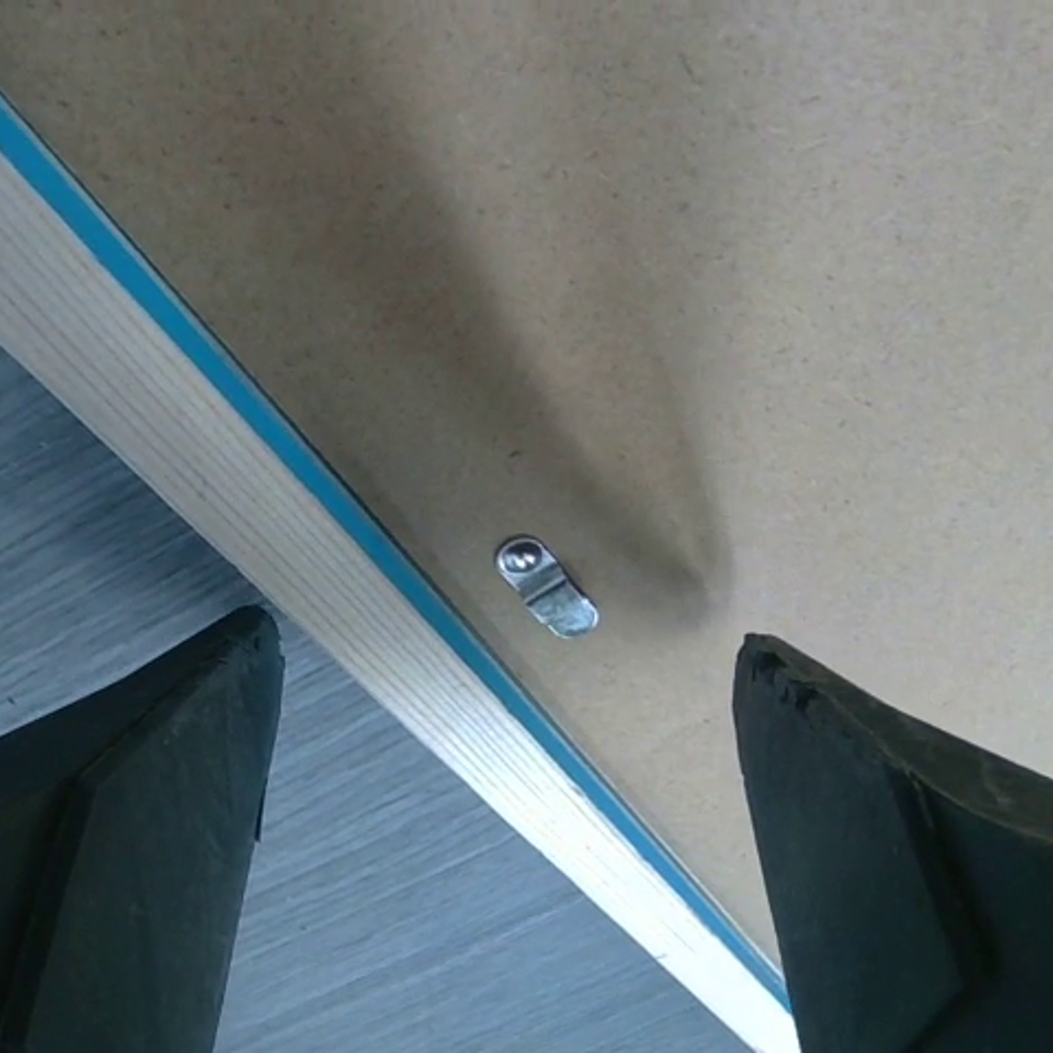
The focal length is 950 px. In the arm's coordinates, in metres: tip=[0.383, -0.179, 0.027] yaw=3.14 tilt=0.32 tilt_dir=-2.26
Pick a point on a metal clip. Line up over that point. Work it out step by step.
Metal clip: at (531, 571)
Spot straight below the gripper: (499, 615)
Gap right in the picture ≈ 0.006 m
Gap up in the picture ≈ 0.008 m
Picture right, in the arm's axes = (cos(yaw), sin(yaw)) = (cos(3.14), sin(3.14)) = (-1.000, 0.002)
Picture up, in the arm's axes = (-sin(yaw), cos(yaw)) = (-0.002, -1.000)
Move = gap right × picture right + gap up × picture up = 0.006 × (-1.000, 0.002) + 0.008 × (-0.002, -1.000) = (-0.006, -0.008) m
Goal = tip + move = (0.383, -0.179) + (-0.006, -0.008) = (0.377, -0.187) m
Distance to move = √((-0.006)² + (-0.008)²) = 0.010 m
Lined up before moving (within 0.02 m)? 0.010 < 0.02, so yes
